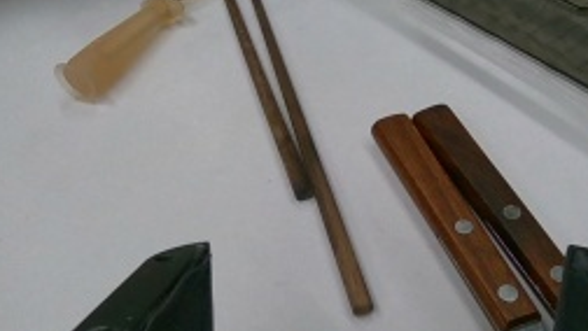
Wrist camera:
How wide must the gripper open to fit around the knife handles? In centimetres, please. Format: JSON
Answer: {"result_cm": 1.5}
